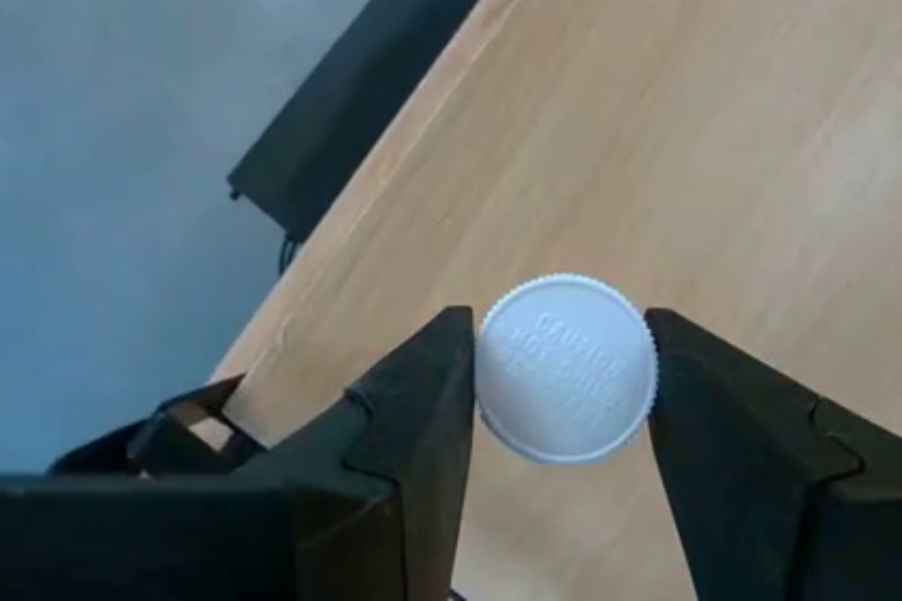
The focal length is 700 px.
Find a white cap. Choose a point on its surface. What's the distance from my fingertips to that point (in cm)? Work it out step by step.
Where the fingertips would meet: pixel (571, 343), depth ≈ 11.0 cm
White cap: pixel (567, 364), depth ≈ 9.3 cm
Ahead = object depth - fingertip depth = 9.3 - 11.0 = -1.7 cm
Right of the fingertips ≈ -0.2 cm
Down from the fingertips ≈ 0.0 cm
Total distance = sqrt(ahead^2 + right^2 + down^2) = sqrt((-1.7)^2 + (-0.2)^2 + 0.0^2) = 1.7 cm
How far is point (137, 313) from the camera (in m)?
1.188
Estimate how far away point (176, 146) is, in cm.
120.2
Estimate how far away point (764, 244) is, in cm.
14.9
